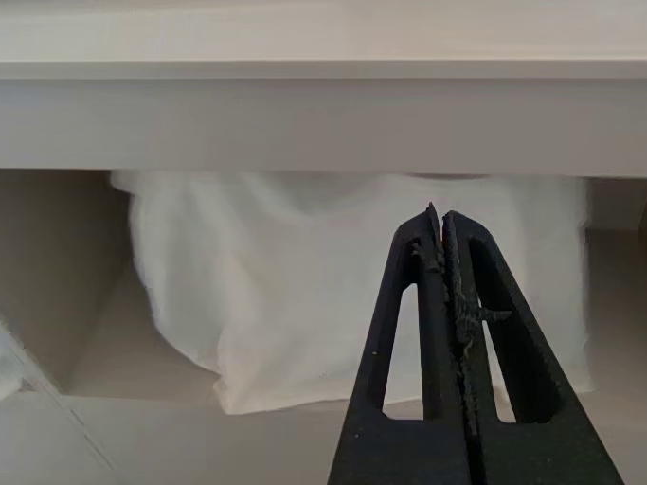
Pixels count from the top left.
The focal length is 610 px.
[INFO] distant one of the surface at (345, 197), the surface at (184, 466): The surface at (184, 466).
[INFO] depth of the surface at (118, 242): 38.7 in.
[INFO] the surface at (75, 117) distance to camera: 19.4 in.
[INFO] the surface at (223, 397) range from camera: 31.3 in.
